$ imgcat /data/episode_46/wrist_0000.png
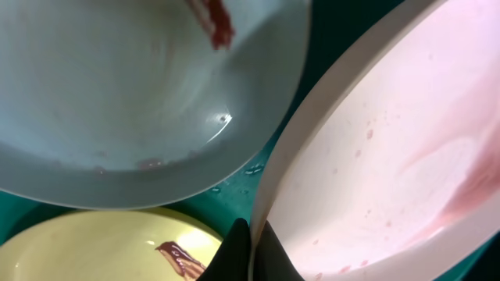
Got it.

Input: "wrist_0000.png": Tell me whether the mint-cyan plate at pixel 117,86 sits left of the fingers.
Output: Yes
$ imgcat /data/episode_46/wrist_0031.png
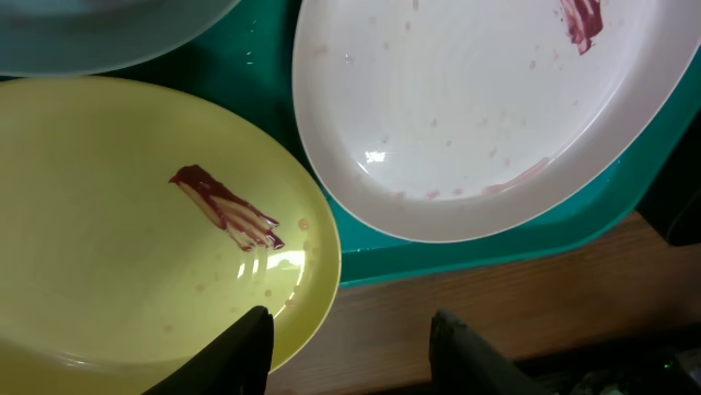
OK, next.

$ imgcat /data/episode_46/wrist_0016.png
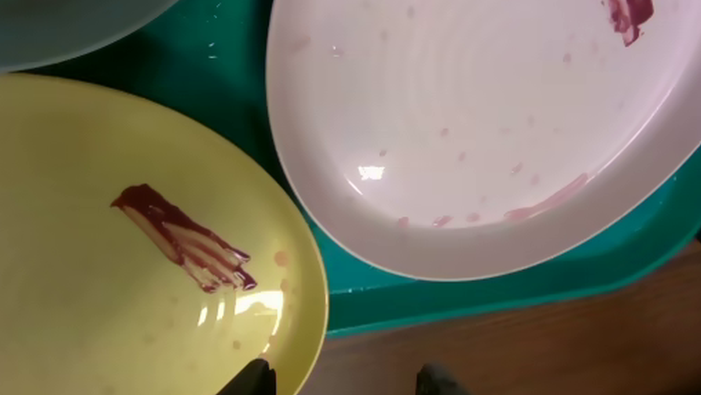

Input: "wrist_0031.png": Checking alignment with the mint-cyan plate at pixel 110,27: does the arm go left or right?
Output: left
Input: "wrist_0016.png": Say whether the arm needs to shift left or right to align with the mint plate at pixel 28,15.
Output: Left, no doubt.
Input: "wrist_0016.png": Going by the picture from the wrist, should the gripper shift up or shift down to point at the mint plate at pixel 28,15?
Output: Needs to go up.
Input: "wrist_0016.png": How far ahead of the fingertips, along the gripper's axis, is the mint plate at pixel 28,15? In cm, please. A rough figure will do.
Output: Estimated 6 cm.
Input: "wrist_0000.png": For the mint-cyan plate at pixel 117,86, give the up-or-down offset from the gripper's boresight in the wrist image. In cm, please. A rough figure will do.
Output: That's 4 cm up, gripper frame.
